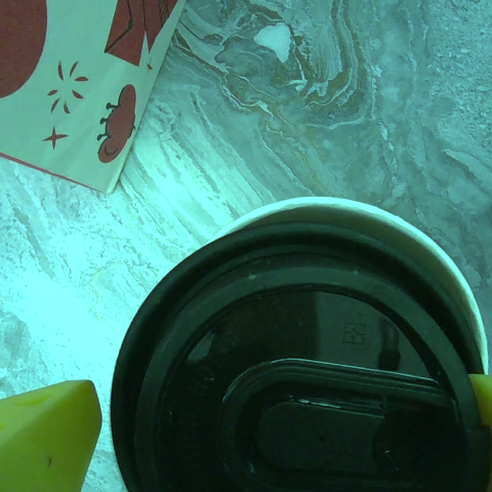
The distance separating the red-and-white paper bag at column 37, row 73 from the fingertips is 12cm.
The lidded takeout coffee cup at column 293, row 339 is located 2cm from the end effector's fingertips.
